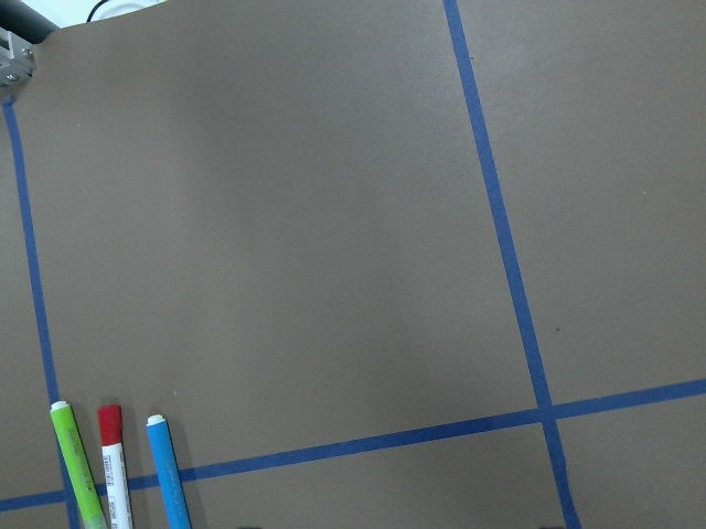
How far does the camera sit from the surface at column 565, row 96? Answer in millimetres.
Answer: 377mm.
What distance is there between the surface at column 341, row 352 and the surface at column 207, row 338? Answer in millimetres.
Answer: 112mm.
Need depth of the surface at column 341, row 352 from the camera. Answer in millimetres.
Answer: 394mm.
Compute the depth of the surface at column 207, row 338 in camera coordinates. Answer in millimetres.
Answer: 416mm.
